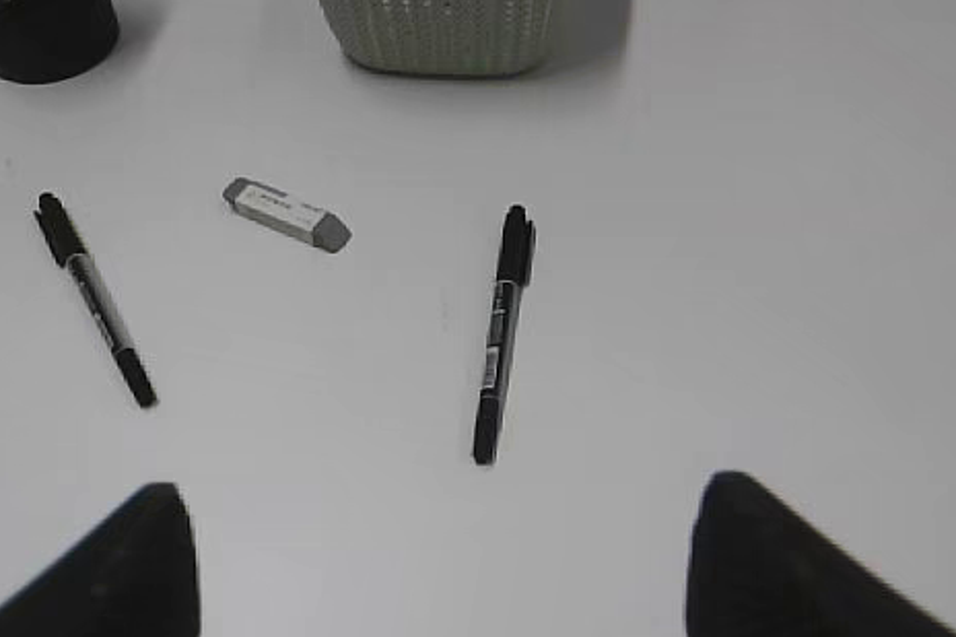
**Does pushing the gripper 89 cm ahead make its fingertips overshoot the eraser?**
Yes

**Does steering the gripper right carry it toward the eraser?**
No

